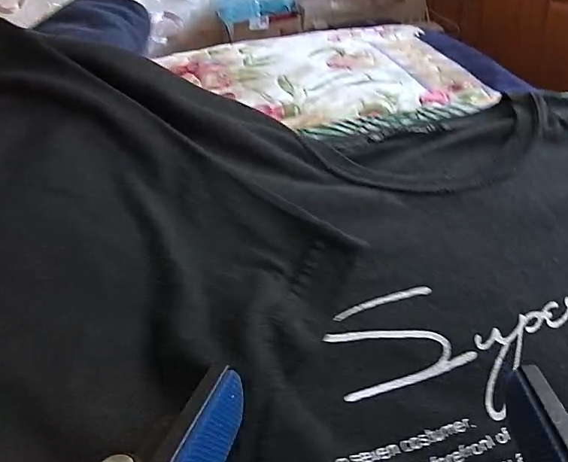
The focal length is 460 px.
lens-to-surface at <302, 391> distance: 15.2 cm.
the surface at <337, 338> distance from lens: 17.3 cm.
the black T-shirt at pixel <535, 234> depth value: 21.1 cm.
